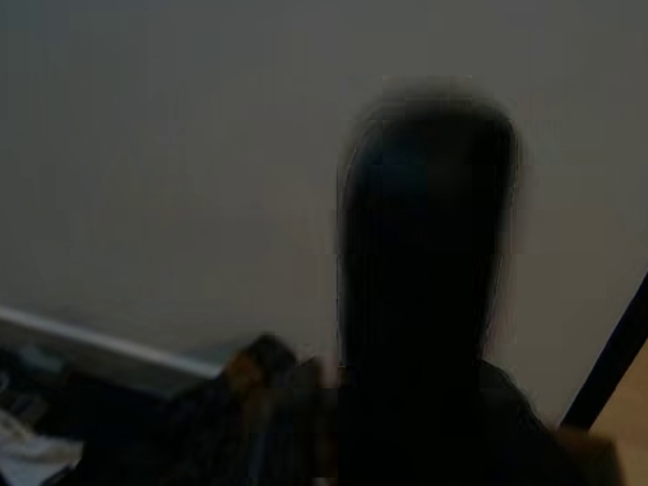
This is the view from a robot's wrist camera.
I want to know how far point (273,94) is from the camera. Looks like 18.6 inches.
I want to know how far point (175,383) is from the camera. Looks like 29.1 inches.
I want to know how far point (457,34) is from the camera. Looks like 16.0 inches.
I want to know how far point (131,366) is from the camera. Looks like 29.4 inches.
